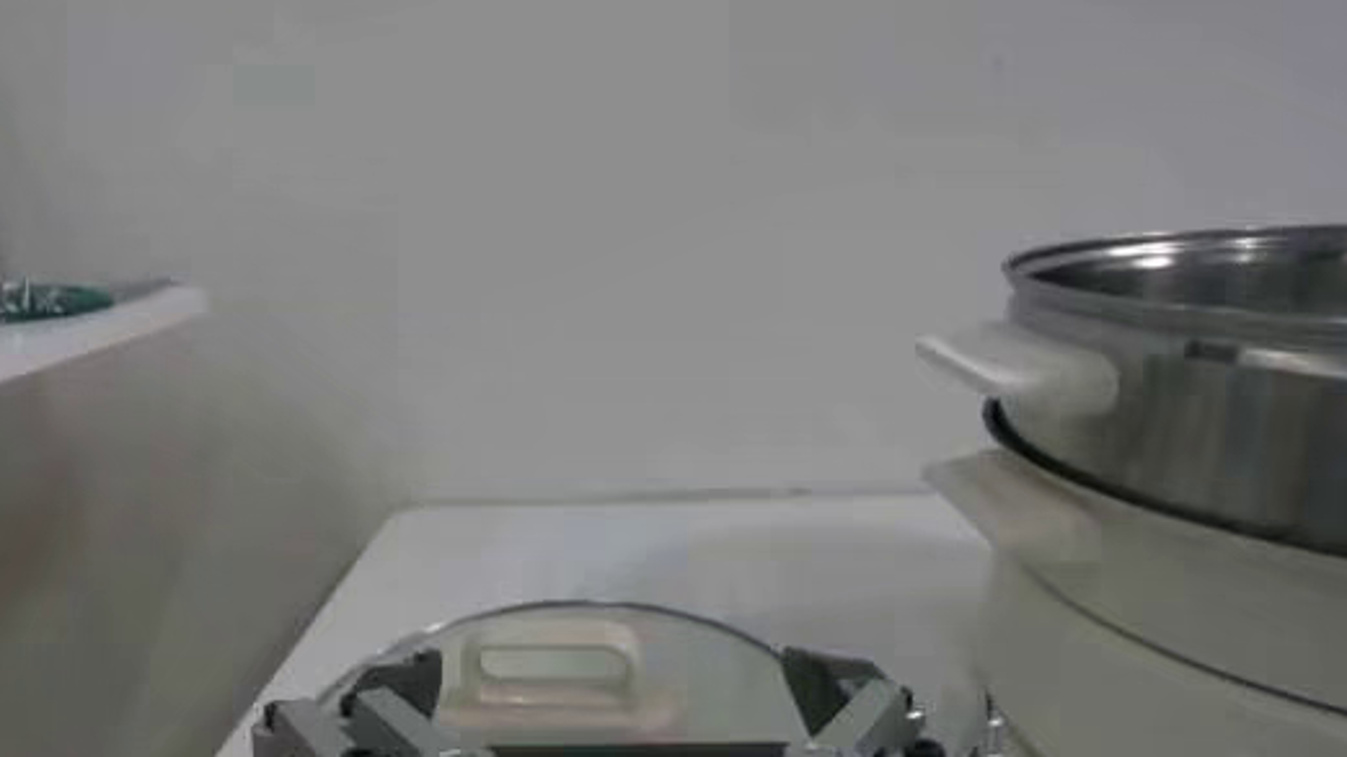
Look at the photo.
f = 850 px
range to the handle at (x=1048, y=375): 31.6 cm
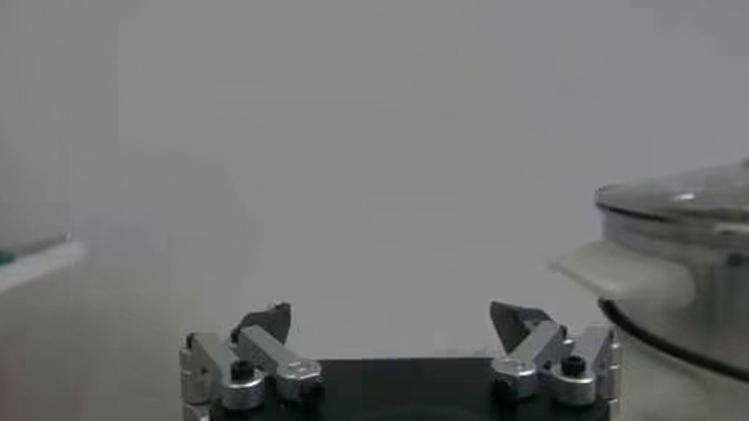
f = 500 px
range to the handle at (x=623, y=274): 27.3 cm
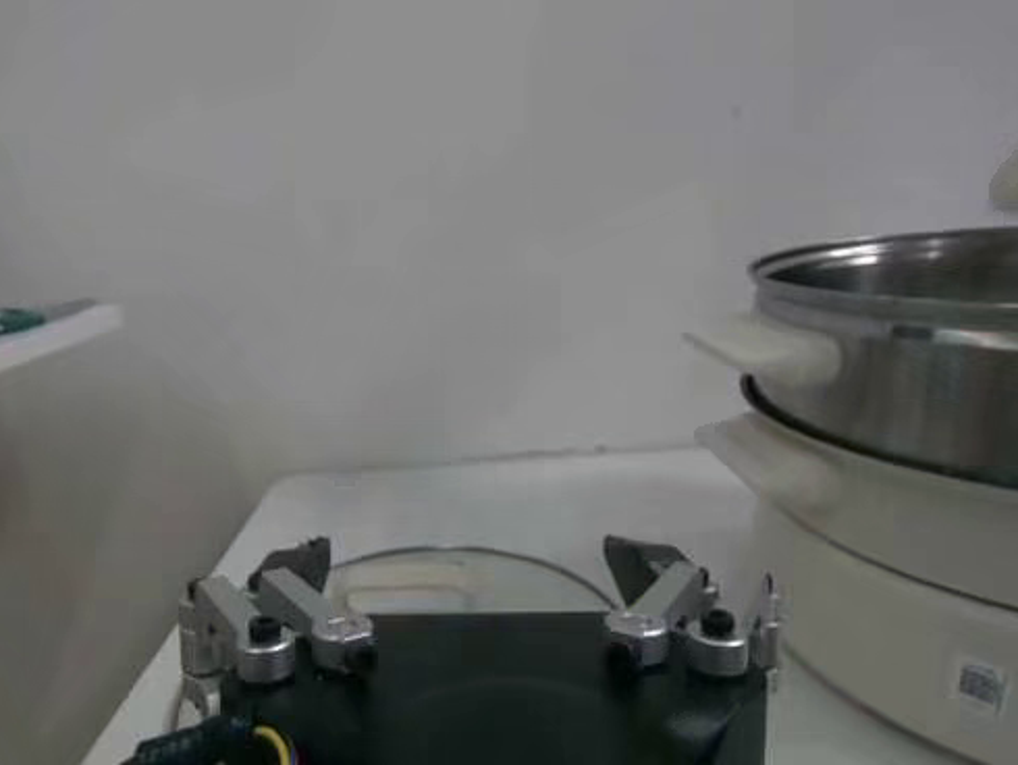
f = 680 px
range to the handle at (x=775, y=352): 32.6 cm
